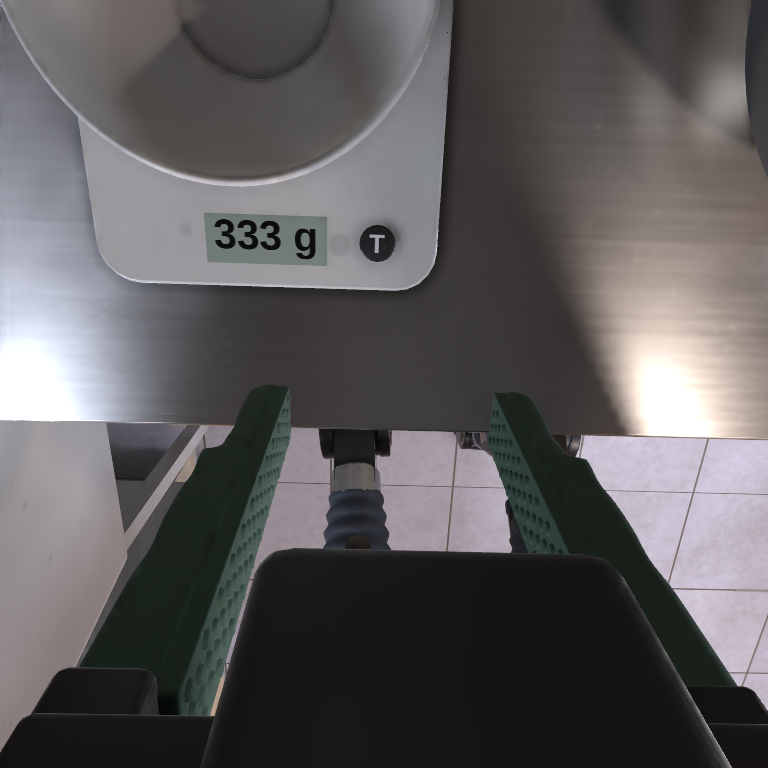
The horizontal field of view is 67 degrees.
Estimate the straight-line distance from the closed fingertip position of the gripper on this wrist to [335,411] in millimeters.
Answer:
177

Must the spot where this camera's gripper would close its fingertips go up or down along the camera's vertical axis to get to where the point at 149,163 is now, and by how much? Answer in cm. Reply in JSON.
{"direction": "up", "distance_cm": 8.9}

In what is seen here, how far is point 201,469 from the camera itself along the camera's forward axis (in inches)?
4.74

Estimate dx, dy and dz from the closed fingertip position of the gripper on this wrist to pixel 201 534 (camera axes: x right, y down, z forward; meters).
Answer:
(-0.034, 0.017, -0.068)

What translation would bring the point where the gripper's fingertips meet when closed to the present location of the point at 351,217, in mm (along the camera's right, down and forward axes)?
(-18, -91, 115)

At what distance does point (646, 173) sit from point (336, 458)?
1.956ft

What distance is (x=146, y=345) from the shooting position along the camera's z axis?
326 millimetres

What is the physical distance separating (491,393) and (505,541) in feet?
4.072

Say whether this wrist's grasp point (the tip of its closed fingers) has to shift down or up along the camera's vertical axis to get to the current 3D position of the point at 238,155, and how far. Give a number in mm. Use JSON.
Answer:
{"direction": "up", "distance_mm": 101}

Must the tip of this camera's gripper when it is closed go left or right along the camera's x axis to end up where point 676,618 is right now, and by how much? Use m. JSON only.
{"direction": "right", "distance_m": 0.042}

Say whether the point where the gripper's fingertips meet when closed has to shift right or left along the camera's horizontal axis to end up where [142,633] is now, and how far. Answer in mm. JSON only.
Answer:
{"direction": "left", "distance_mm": 35}

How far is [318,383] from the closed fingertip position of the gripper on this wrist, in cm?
17.2

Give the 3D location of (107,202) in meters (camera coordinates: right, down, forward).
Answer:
(-0.134, -0.088, 0.280)

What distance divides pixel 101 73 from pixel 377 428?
219 mm

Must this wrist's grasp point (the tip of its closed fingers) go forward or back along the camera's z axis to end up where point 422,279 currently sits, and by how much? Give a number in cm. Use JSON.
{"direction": "forward", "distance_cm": 12.7}

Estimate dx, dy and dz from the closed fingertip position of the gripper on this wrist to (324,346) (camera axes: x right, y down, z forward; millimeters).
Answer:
(-36, -30, 159)

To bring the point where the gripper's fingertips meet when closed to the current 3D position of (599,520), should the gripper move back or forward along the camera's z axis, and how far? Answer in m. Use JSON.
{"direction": "back", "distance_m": 0.060}

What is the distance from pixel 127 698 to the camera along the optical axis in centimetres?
6.8

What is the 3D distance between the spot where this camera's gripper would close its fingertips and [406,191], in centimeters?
15.0

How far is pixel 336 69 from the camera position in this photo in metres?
0.242
